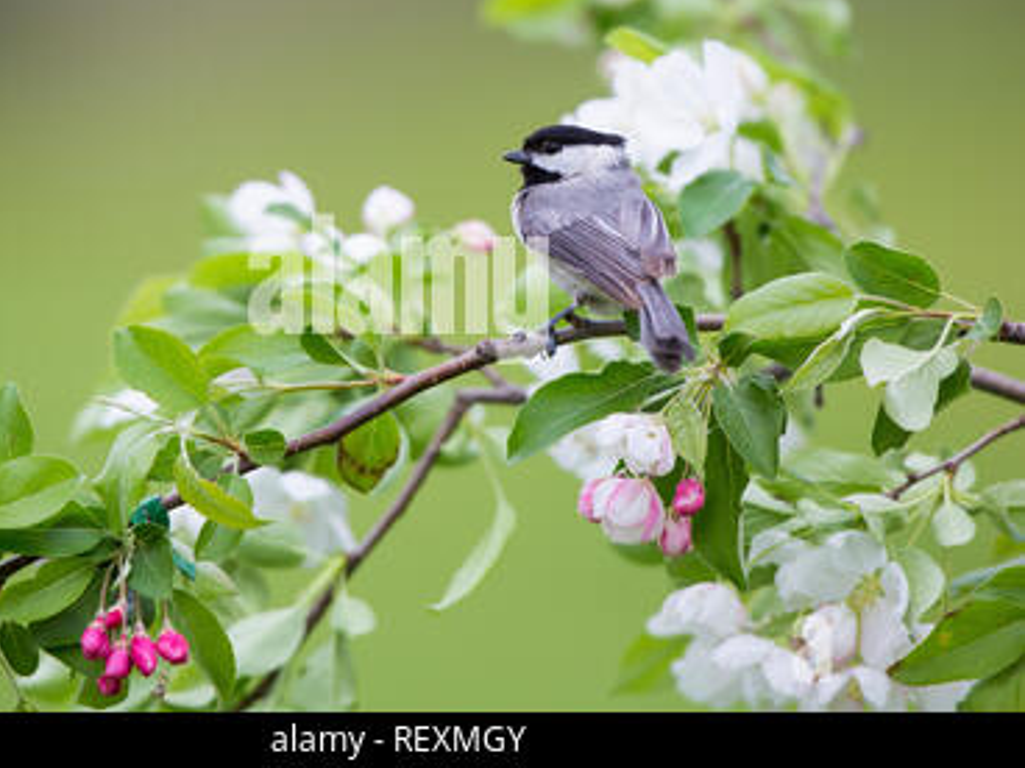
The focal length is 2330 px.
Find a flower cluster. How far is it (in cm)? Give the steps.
Pixel: (811, 641)
Opposite edges: (650, 633), (926, 630)
Span in the image = √((926 - 650)² + (633 - 630)²) = 276 px
Real span ≈ 10.6 cm
Depth = focal length × real span / span in the image = 2330 × 10.6 / 276 = 89.5 cm
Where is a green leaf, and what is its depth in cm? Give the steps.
Pixel: (580, 404)
Opposite edges: (508, 438), (653, 368)
Span in the image = √((653 - 508)² + (438 - 368)²) = 161 px
Real span ≈ 6.0 cm
Depth = focal length × real span / span in the image = 2330 × 6.0 / 161 = 86.8 cm
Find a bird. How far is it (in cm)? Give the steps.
Pixel: (597, 235)
Opposite edges: (538, 129), (675, 368)
Span in the image = √((675 - 538)² + (368 - 129)²) = 275 px
Real span ≈ 11.4 cm
Depth = focal length × real span / span in the image = 2330 × 11.4 / 275 = 96.6 cm
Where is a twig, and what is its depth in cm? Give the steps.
Pixel: (391, 516)
Opposite edges: (240, 710), (499, 388)
Span in the image = √((499 - 240)² + (710 - 388)²) = 413 px
Real span ≈ 18.4 cm
Depth = focal length × real span / span in the image = 2330 × 18.4 / 413 = 103.8 cm
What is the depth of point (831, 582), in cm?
89.7
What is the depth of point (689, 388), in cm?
86.0
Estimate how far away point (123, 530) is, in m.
0.85
